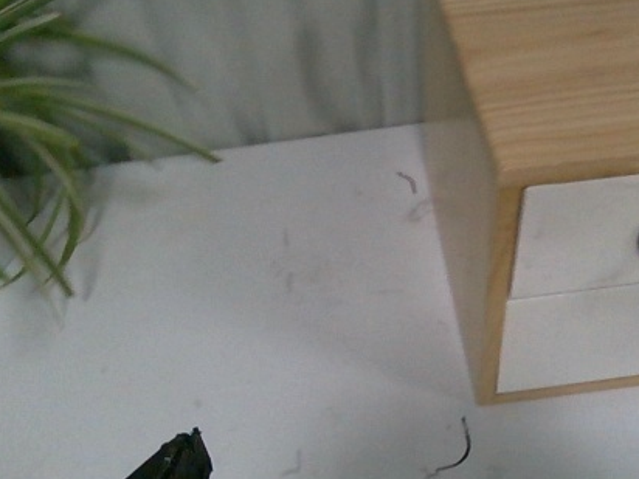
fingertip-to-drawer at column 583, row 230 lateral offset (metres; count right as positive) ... +0.081
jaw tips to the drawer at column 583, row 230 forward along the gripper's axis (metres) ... 0.173
